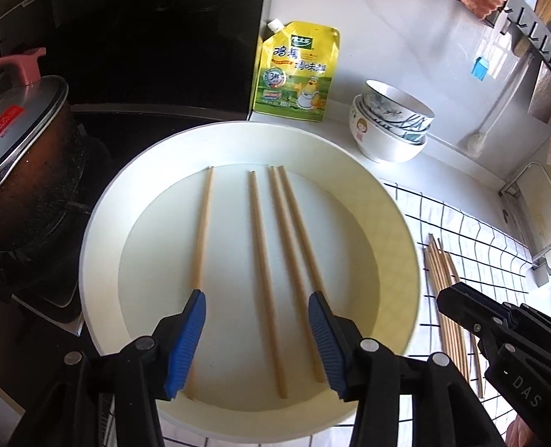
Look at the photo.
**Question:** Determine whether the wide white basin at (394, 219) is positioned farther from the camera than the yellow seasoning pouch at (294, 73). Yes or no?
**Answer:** no

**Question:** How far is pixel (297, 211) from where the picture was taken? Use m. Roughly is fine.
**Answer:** 0.27 m

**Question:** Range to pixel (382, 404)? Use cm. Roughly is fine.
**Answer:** 5 cm

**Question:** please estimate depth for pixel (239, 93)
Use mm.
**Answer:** 353 mm

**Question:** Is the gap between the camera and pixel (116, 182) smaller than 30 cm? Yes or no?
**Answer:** yes

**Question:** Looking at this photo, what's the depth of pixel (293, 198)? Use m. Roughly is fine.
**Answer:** 0.28 m

